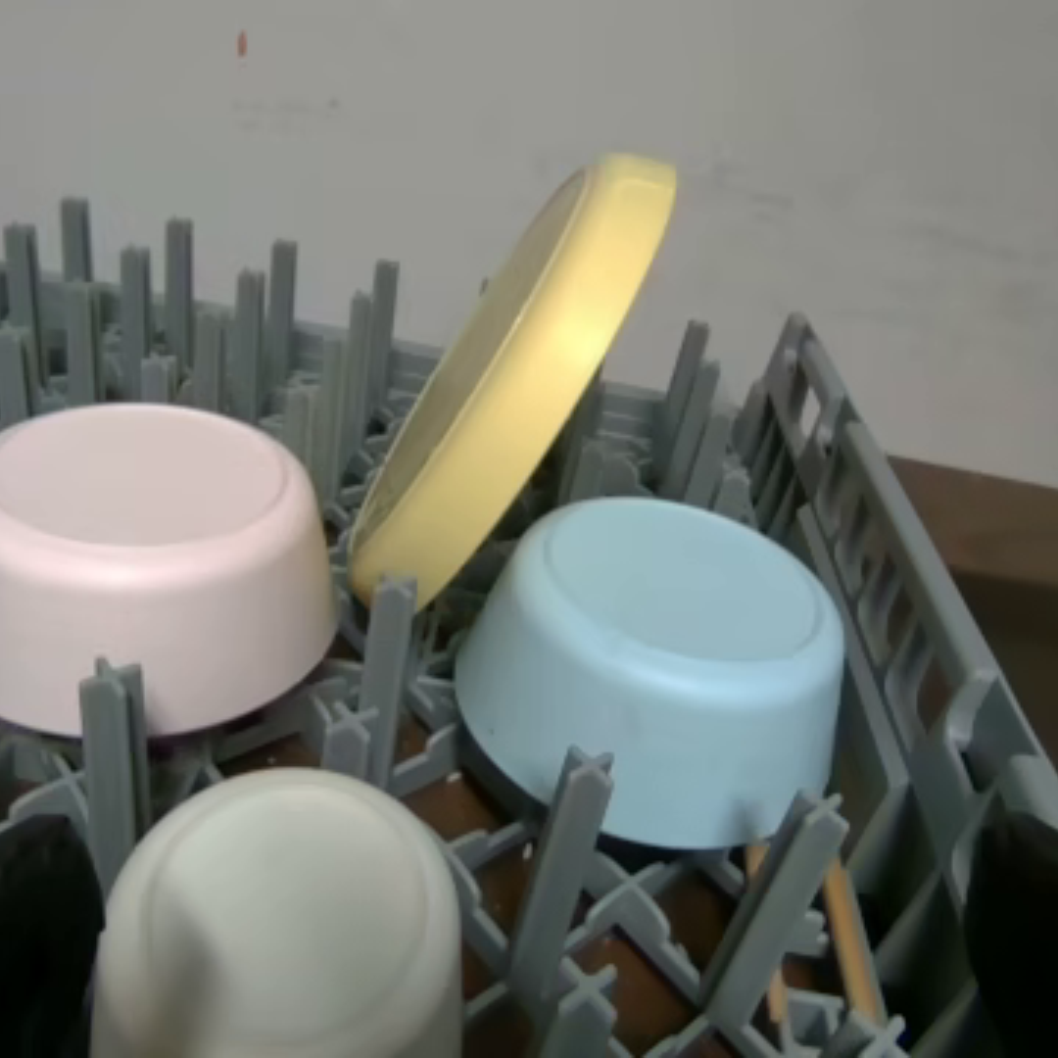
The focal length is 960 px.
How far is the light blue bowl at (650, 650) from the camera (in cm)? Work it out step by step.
True size ≈ 10.3 cm
Edge pixels: (491, 591), (831, 753)
Size in pixels = √((831 - 491)² + (753 - 591)²) = 377 px
Distance = focal length × true size / size in pixels = 960 × 10.3 / 377 = 26.2 cm
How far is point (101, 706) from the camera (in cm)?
20.7
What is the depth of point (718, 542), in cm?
29.5
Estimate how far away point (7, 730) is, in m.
0.284
